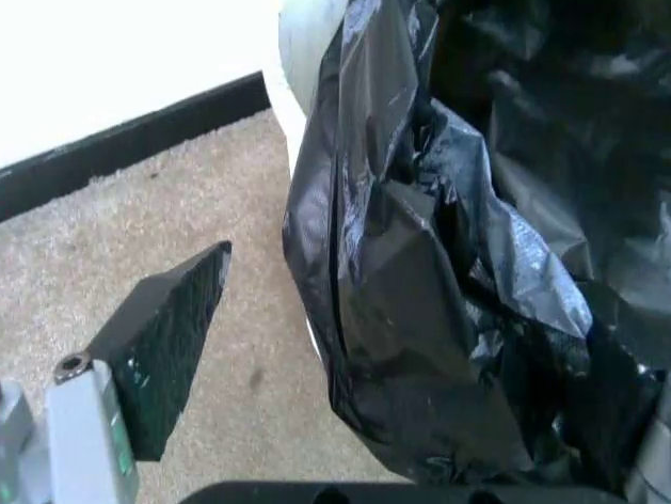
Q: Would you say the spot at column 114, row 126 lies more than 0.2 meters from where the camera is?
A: yep
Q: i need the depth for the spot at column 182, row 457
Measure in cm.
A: 33.9 centimeters
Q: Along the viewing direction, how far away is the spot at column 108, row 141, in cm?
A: 46.0 centimeters
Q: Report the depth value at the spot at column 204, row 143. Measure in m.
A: 0.522 meters
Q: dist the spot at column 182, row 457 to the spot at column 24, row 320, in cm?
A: 22.8 centimeters
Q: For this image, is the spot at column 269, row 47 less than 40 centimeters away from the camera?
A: yep
